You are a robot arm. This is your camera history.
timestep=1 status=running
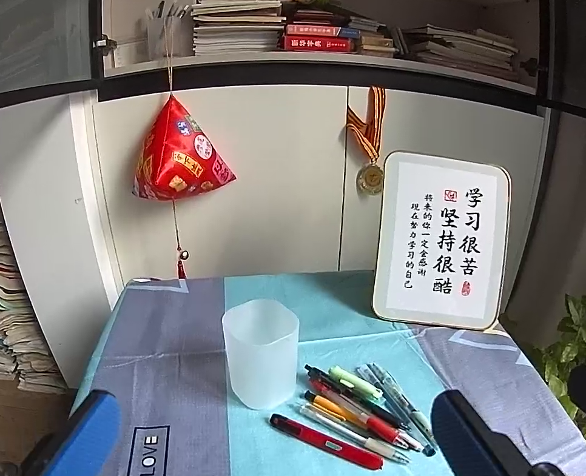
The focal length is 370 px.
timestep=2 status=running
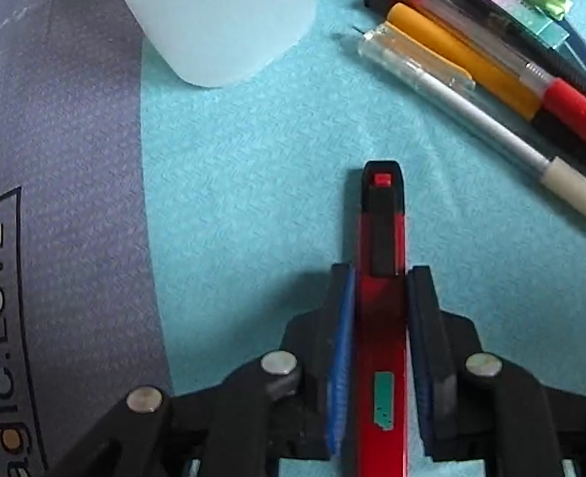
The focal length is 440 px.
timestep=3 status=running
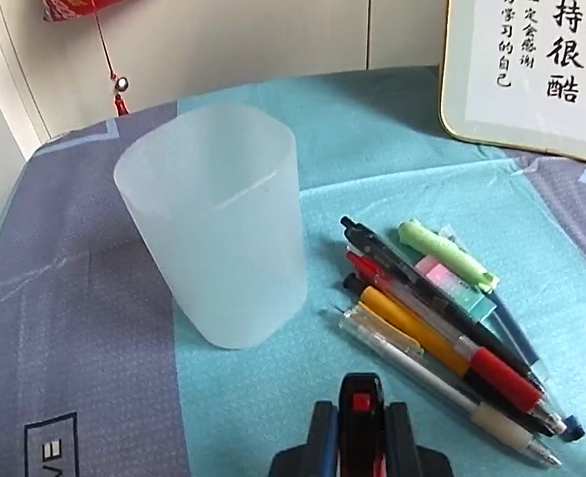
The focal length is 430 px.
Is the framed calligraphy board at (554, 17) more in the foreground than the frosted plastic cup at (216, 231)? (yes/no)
No
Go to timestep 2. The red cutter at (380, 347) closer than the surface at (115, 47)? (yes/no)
Yes
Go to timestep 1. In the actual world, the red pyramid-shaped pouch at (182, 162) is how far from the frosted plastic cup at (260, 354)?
40.1 centimeters
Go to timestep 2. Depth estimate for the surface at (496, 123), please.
13.0 centimeters
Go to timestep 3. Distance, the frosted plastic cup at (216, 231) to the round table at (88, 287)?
14.9 centimeters
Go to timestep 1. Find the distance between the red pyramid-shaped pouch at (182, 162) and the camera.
61.0 centimeters
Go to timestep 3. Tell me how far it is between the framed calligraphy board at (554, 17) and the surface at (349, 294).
27.1 centimeters
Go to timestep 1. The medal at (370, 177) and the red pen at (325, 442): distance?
58.5 centimeters
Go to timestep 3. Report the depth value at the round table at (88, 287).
25.1 centimeters
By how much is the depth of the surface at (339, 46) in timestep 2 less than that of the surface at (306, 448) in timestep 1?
16.6 centimeters
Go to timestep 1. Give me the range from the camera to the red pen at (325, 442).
31.9 centimeters
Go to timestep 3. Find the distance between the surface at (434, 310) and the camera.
19.7 centimeters
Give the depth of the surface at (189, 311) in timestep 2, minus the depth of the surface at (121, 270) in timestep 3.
-11.8 centimeters
